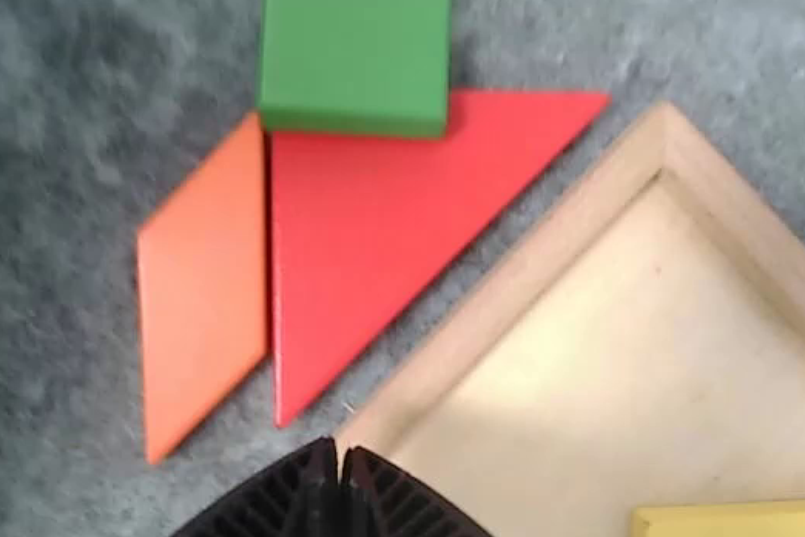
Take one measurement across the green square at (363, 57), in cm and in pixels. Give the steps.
Physical size ≈ 3.6 cm
Endpoints: (259, 54), (449, 61)
Apparent size = √((449 − 259)² + (61 − 54)²) = 190 px
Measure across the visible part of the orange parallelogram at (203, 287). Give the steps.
Physical size ≈ 2.5 cm
Endpoints: (138, 289), (266, 286)
Apparent size = √((266 − 138)² + (289 − 286)²) = 128 px
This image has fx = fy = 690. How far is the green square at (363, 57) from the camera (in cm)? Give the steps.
Distance from the camera = focal length × physical size ÷ apparent size = 690 × 3.6 ÷ 190 = 13.1 cm
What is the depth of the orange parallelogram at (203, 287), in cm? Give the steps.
Distance from the camera = focal length × physical size ÷ apparent size = 690 × 2.5 ÷ 128 = 13.5 cm
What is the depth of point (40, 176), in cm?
14.5
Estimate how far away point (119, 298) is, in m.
0.149
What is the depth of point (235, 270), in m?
0.140
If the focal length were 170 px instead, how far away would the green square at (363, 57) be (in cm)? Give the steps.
Distance from the camera = focal length × physical size ÷ apparent size = 170 × 3.6 ÷ 190 = 3.2 cm
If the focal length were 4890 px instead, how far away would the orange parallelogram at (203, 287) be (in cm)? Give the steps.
Distance from the camera = focal length × physical size ÷ apparent size = 4890 × 2.5 ÷ 128 = 95.5 cm
